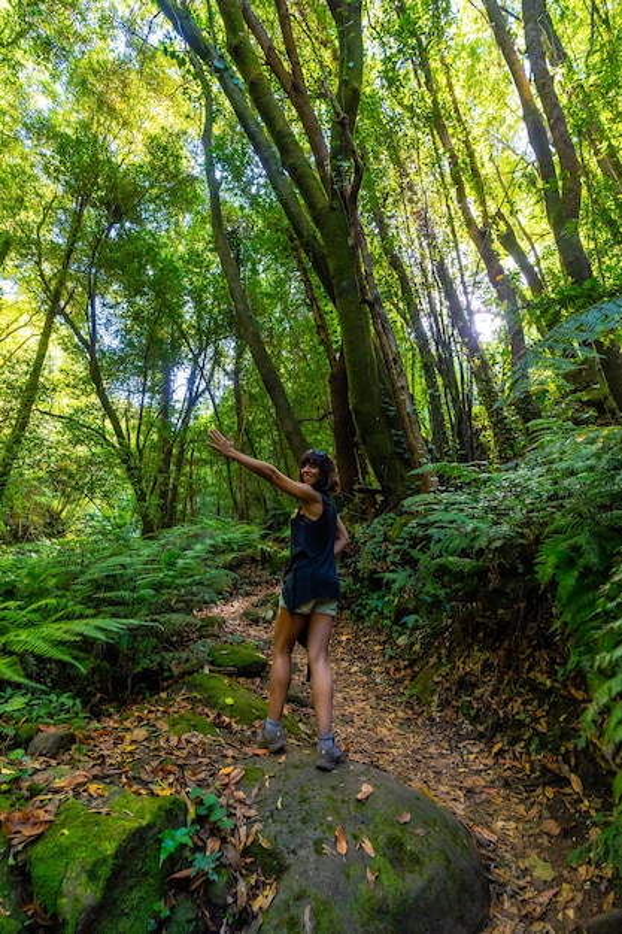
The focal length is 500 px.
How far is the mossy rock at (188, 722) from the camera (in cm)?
324.4
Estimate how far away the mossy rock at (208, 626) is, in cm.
574.4
